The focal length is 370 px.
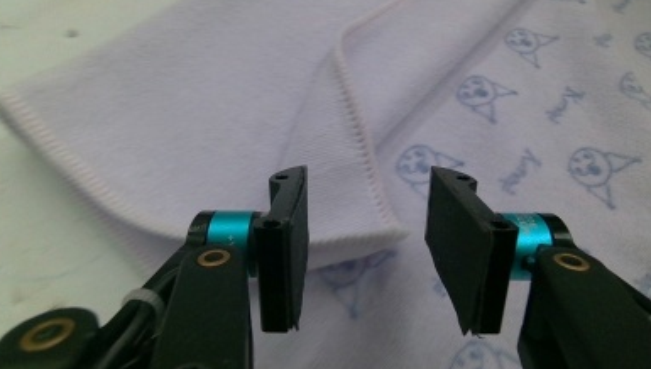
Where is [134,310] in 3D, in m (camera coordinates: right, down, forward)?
(-0.032, 0.021, 0.062)

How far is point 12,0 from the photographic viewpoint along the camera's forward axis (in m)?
0.205

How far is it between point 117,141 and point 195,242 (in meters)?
0.108

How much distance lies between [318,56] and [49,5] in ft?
0.505

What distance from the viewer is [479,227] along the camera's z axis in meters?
0.075

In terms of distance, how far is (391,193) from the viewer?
0.497 feet

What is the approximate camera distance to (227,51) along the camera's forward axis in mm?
189

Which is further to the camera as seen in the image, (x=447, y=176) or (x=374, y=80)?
(x=374, y=80)

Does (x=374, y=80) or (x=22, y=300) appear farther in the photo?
(x=374, y=80)

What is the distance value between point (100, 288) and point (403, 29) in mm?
187

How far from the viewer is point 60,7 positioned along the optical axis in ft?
0.667

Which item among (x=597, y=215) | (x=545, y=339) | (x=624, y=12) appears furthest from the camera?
(x=624, y=12)

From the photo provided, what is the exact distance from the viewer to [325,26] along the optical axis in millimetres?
200

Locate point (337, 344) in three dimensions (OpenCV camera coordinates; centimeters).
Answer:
(0.4, 5.5, 12.7)

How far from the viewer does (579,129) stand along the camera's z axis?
0.173 m

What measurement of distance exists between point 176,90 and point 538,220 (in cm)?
16.2

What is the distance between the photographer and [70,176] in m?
0.150
